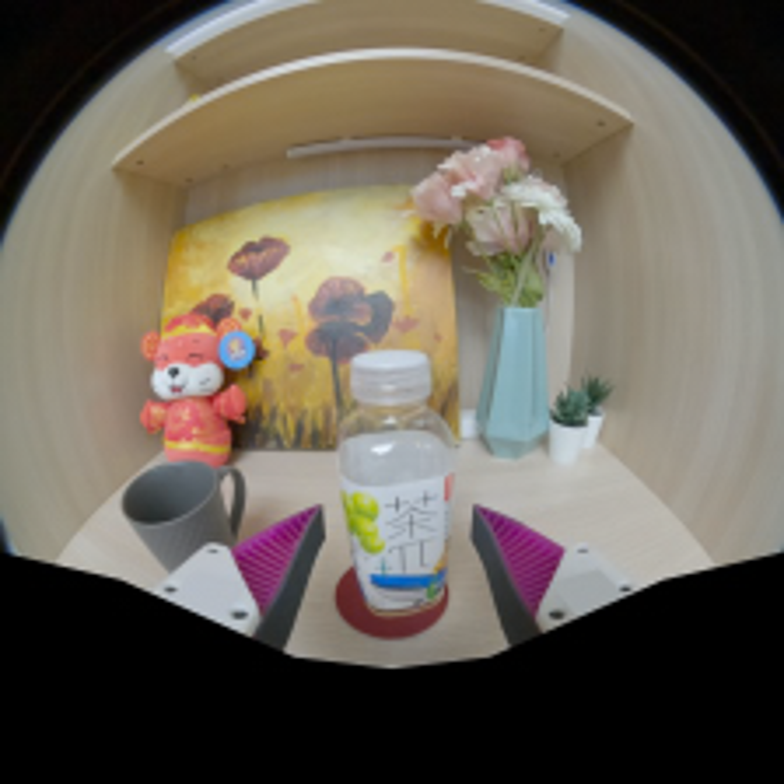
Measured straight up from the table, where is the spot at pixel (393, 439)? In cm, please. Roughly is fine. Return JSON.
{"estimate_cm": 15}
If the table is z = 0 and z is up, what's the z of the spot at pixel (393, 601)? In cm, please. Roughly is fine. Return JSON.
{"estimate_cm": 3}
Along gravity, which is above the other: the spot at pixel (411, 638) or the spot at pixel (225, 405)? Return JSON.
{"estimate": "spot at pixel (225, 405)"}
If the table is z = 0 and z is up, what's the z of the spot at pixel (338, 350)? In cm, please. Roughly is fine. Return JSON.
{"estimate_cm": 15}
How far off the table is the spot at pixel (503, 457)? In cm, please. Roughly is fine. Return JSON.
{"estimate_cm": 0}
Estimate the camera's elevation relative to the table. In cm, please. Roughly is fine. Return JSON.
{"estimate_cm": 21}
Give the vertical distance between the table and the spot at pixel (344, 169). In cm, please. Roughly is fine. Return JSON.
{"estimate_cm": 45}
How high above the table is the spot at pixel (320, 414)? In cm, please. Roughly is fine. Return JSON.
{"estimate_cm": 6}
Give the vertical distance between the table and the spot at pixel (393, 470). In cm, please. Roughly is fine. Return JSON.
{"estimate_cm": 14}
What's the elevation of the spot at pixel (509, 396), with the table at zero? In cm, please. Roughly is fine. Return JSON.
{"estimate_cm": 10}
